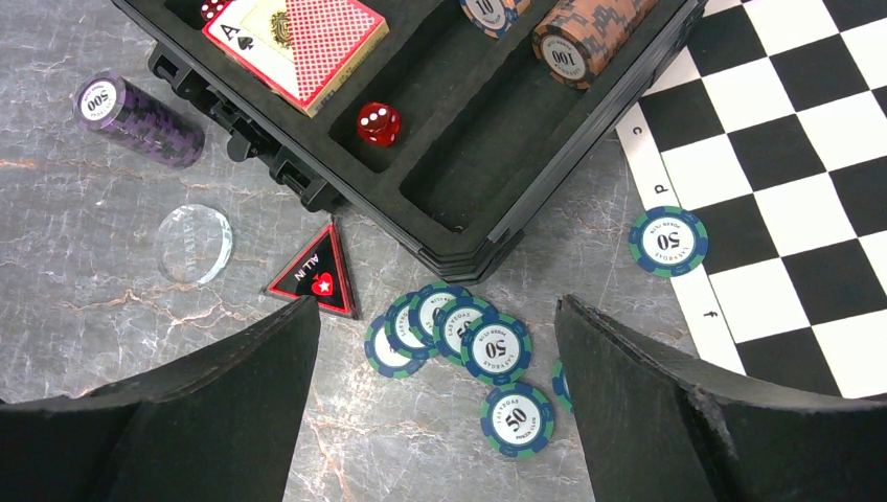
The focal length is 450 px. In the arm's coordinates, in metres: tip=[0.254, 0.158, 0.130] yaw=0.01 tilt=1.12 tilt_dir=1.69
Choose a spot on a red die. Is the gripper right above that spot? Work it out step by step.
Red die: pixel (377, 117)
Going straight down, the gripper lands at: (481, 323)
Error right in the picture: about -0.046 m
Error up in the picture: about 0.104 m
Picture right, in the arm's axes = (cos(yaw), sin(yaw)) = (cos(0.01), sin(0.01)) = (1.000, 0.010)
Picture up, in the arm's axes = (-sin(yaw), cos(yaw)) = (-0.010, 1.000)
Move = error right * picture right + error up * picture up = -0.046 * (1.000, 0.010) + 0.104 * (-0.010, 1.000) = (-0.047, 0.104) m
New position = tip + move = (0.254, 0.158) + (-0.047, 0.104) = (0.207, 0.262) m
Length of the move = sqrt((-0.047)^2 + 0.104^2) = 0.114 m
Lined up (within 0.02 m)? 0.114 >= 0.02, so no
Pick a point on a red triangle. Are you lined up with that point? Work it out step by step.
Red triangle: pixel (315, 277)
Going straight down, the gripper lands at: (481, 323)
Error right in the picture: about -0.106 m
Error up in the picture: about 0.030 m
Picture right, in the arm's axes = (cos(yaw), sin(yaw)) = (cos(0.01), sin(0.01)) = (1.000, 0.010)
Picture up, in the arm's axes = (-sin(yaw), cos(yaw)) = (-0.010, 1.000)
Move = error right * picture right + error up * picture up = -0.106 * (1.000, 0.010) + 0.030 * (-0.010, 1.000) = (-0.106, 0.029) m
New position = tip + move = (0.254, 0.158) + (-0.106, 0.029) = (0.148, 0.187) m
Length of the move = sqrt((-0.106)^2 + 0.029^2) = 0.110 m
Lined up (within 0.02 m)? 0.110 >= 0.02, so no
